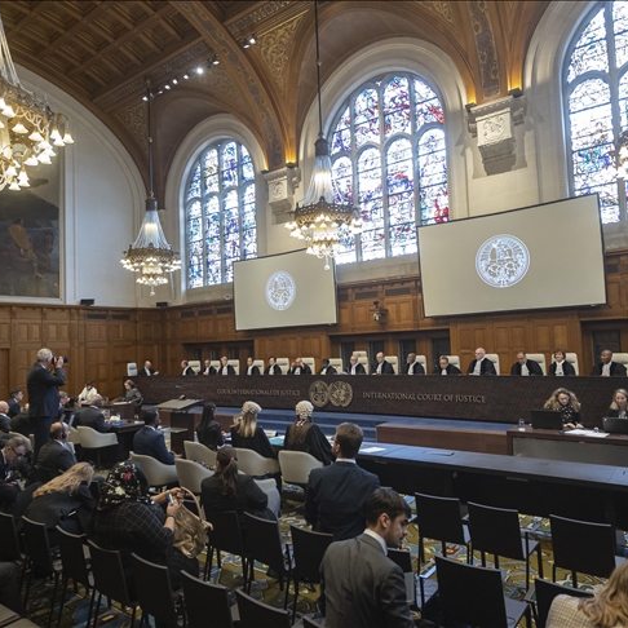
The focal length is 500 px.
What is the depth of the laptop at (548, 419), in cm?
582.8
